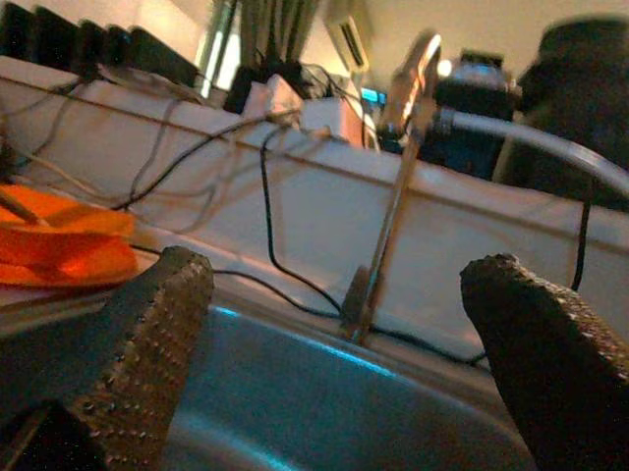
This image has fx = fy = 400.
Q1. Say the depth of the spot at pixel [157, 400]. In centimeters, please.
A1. Approximately 6.8cm.

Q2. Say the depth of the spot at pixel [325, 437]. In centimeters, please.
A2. Approximately 45.2cm.

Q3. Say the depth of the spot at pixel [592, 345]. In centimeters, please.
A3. Approximately 6.3cm.

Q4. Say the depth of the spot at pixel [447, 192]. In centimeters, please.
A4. Approximately 48.0cm.

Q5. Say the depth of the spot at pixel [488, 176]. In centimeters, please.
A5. Approximately 55.8cm.

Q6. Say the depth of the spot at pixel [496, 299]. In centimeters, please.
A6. Approximately 8.7cm.

